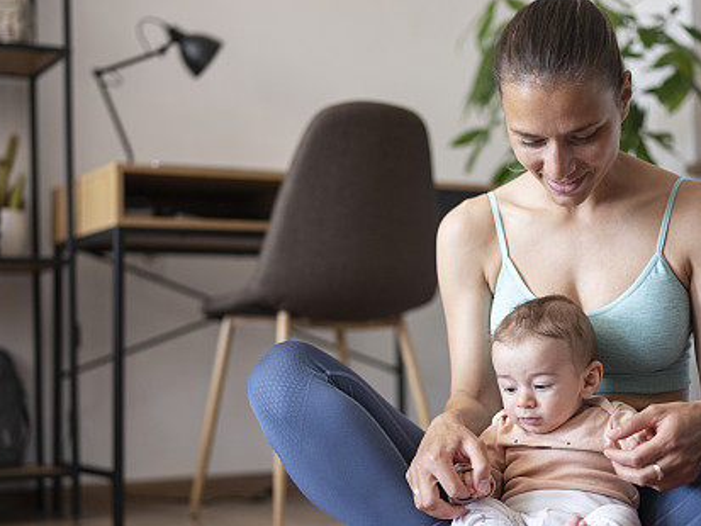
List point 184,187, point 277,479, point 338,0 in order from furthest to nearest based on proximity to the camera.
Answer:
1. point 338,0
2. point 184,187
3. point 277,479

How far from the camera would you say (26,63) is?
11.7ft

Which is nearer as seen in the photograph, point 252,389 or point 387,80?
point 252,389

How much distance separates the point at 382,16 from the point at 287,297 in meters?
1.55

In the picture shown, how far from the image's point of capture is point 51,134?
3768 millimetres

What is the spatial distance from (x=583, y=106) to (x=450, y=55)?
2987mm

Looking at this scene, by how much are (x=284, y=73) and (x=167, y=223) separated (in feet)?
3.54

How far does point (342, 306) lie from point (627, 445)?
5.78 feet

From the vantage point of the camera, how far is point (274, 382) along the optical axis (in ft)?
5.22

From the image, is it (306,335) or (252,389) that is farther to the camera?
(306,335)

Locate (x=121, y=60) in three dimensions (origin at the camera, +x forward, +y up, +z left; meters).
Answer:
(3.88, 0.60, 0.68)

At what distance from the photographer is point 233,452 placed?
392 cm

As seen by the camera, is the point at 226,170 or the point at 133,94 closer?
the point at 226,170

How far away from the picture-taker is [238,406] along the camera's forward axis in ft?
12.9

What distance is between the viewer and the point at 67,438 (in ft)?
12.2

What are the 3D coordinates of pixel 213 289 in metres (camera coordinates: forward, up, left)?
(3.89, -0.08, 0.41)

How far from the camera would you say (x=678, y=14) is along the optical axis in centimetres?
439

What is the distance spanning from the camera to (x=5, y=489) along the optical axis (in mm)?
3610

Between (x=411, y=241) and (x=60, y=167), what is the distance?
120 cm

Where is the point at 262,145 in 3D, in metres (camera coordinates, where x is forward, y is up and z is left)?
(4.03, 0.36, 0.27)

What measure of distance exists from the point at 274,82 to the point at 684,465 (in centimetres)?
289

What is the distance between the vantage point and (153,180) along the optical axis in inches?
135

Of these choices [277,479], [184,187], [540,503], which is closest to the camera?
[540,503]
